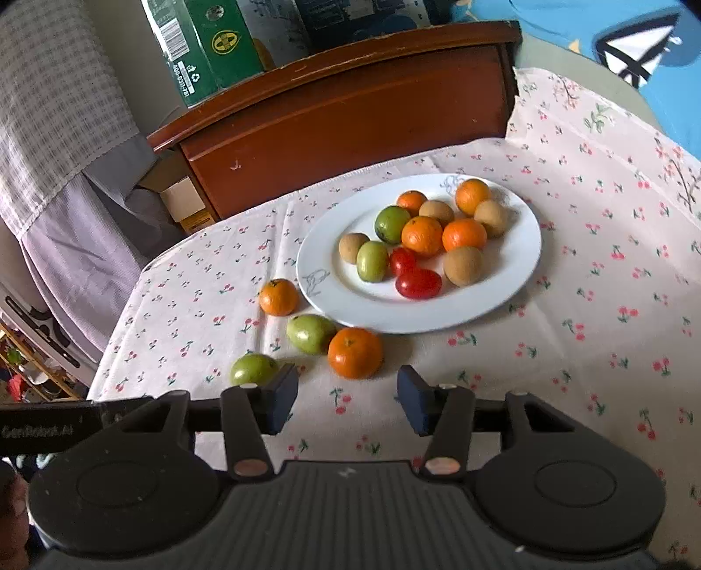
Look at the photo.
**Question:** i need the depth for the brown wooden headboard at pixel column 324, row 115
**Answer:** 351mm

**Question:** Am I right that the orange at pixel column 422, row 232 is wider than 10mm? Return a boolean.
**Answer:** true

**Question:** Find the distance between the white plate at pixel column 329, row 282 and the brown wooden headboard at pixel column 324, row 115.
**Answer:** 227mm

